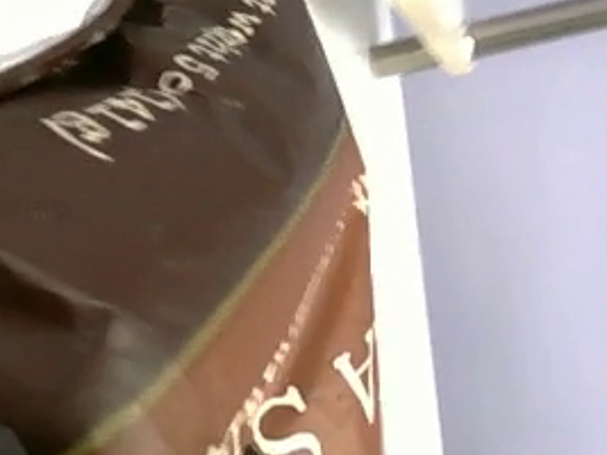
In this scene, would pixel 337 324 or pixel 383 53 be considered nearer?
pixel 337 324

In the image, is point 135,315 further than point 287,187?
No

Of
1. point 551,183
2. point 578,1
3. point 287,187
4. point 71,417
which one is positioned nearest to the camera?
point 71,417

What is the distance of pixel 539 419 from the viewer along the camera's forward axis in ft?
2.574

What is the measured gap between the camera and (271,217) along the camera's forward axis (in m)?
0.139

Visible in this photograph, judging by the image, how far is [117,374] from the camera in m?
0.099

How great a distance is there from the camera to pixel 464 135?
0.813 metres

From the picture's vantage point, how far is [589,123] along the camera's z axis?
0.788 m

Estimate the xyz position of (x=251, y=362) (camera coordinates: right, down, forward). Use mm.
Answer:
(-7, 19, 125)

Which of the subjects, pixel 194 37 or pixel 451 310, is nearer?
pixel 194 37

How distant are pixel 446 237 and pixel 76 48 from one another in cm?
69.2

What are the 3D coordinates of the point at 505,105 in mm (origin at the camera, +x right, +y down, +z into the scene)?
(170, -100, 807)

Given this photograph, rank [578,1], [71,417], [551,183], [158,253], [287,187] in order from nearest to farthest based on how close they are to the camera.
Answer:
[71,417]
[158,253]
[287,187]
[578,1]
[551,183]

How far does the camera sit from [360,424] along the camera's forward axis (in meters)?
0.162

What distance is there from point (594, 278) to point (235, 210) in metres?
0.695

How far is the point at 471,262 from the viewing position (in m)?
0.806

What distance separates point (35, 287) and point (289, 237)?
0.051 m

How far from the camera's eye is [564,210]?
78.9 cm

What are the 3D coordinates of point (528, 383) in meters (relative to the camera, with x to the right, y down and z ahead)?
(0.194, 0.137, 0.789)

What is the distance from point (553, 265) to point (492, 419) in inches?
5.64

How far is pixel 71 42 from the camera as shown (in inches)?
5.47

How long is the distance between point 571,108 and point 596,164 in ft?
0.170
